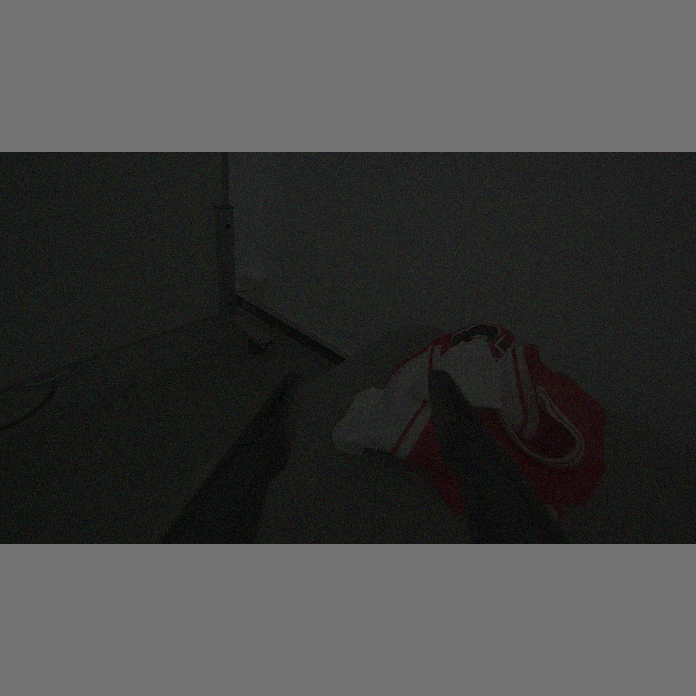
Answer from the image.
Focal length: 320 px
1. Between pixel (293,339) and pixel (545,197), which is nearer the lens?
pixel (545,197)
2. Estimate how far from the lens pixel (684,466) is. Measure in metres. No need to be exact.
0.35 metres
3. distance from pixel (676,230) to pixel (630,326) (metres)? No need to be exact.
0.16 metres
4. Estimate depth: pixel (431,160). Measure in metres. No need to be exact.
0.60 metres
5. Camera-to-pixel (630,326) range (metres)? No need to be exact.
0.50 metres
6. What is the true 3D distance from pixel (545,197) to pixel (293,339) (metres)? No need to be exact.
0.73 metres
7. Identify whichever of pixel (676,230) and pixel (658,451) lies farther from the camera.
pixel (676,230)
